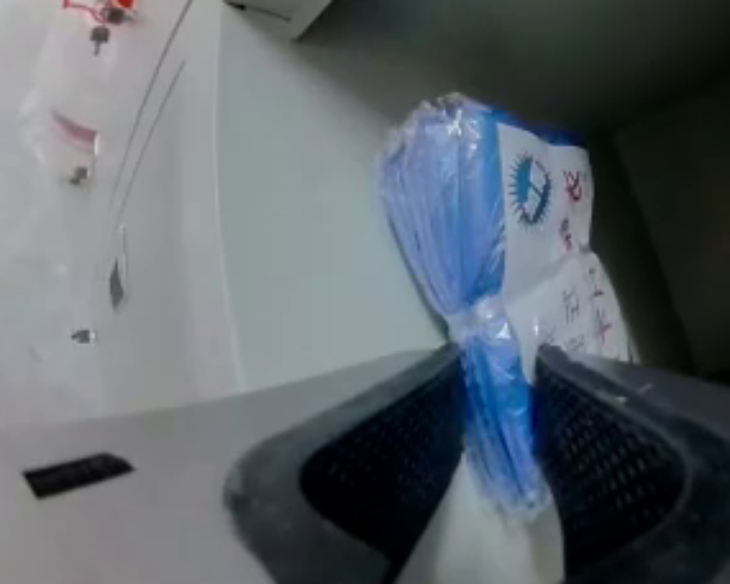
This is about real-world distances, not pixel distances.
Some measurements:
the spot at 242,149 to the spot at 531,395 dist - 0.106 m
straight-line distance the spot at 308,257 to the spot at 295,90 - 0.050 m
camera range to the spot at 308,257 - 0.106 m
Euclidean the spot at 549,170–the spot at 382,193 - 0.055 m
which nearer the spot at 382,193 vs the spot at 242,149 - the spot at 242,149
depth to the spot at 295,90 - 0.109 m
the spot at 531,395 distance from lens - 0.113 m
